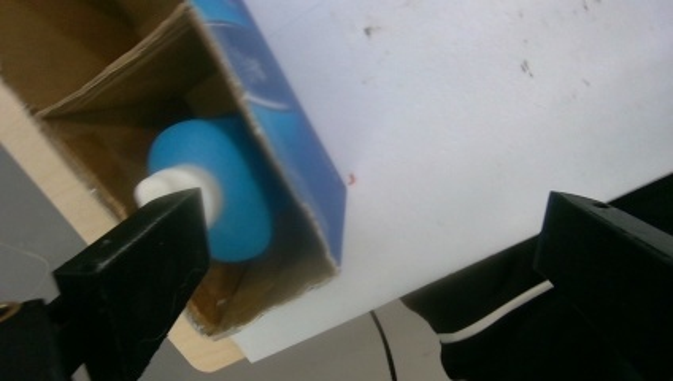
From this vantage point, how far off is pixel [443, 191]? Roughly 0.346m
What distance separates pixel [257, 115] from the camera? Roughly 0.171m
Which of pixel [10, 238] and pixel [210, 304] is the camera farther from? Pixel [10, 238]
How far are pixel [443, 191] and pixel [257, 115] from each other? Roughly 0.231m
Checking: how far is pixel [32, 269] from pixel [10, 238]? Roughly 0.120m
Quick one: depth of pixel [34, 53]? Roughly 0.181m
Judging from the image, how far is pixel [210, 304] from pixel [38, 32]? Roughly 0.184m
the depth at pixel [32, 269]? Roughly 1.163m
